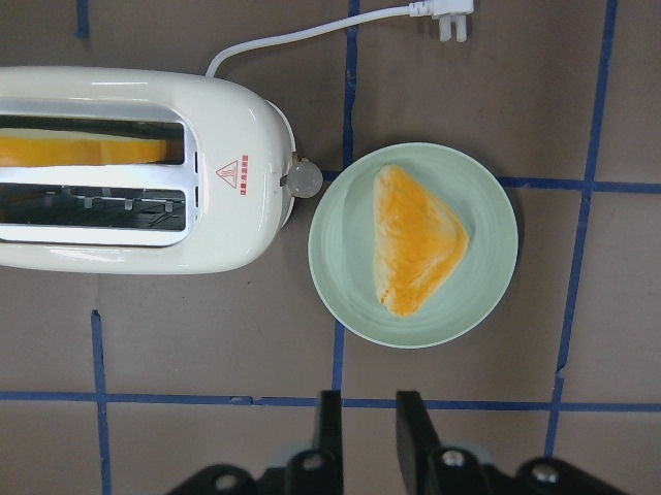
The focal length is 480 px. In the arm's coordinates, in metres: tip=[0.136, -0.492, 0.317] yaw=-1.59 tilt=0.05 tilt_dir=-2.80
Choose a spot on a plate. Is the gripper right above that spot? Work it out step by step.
Plate: at (341, 246)
Spot straight below the gripper: (339, 261)
Offset right in the image ≈ 0.002 m
Offset up in the image ≈ 0.015 m
Image right, in the arm's axes = (cos(yaw), sin(yaw)) = (cos(-1.59), sin(-1.59)) = (-0.019, -1.000)
Image up, in the arm's axes = (-sin(yaw), cos(yaw)) = (1.000, -0.019)
Move = offset right · image right + offset up · image up = 0.002 · (-0.019, -1.000) + 0.015 · (1.000, -0.019) = (0.015, -0.002) m
Target = tip + move = (0.136, -0.492) + (0.015, -0.002) = (0.151, -0.494) m
Length of the move = √(0.015² + (-0.002)²) = 0.015 m
Lined up (within 0.02 m)? 0.015 < 0.02, so yes
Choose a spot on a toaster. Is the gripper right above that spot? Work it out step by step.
Toaster: at (136, 170)
Spot straight below the gripper: (339, 261)
Offset right in the image ≈ -0.133 m
Offset up in the image ≈ 0.088 m
Image right, in the arm's axes = (cos(yaw), sin(yaw)) = (cos(-1.59), sin(-1.59)) = (-0.019, -1.000)
Image up, in the arm's axes = (-sin(yaw), cos(yaw)) = (1.000, -0.019)
Move = offset right · image right + offset up · image up = -0.133 · (-0.019, -1.000) + 0.088 · (1.000, -0.019) = (0.091, 0.131) m
Target = tip + move = (0.136, -0.492) + (0.091, 0.131) = (0.227, -0.361) m
Length of the move = √(0.091² + 0.131²) = 0.160 m
Lined up (within 0.02 m)? 0.160 ≥ 0.02, so no
